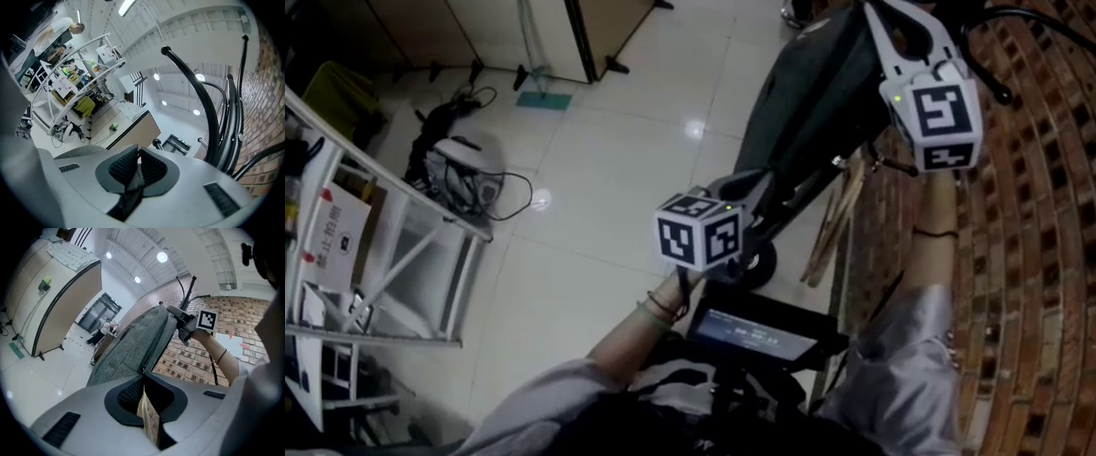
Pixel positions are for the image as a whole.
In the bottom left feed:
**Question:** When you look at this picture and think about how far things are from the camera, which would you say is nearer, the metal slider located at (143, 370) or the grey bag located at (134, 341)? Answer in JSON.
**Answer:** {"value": "metal slider"}

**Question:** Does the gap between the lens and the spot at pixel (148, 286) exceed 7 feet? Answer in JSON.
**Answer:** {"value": true}

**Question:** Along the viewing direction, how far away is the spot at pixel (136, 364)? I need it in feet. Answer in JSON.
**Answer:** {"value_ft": 0.4}

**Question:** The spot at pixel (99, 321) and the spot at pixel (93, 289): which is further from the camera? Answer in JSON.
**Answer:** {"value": "spot at pixel (99, 321)"}

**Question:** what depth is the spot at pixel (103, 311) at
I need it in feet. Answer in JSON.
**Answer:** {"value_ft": 12.7}

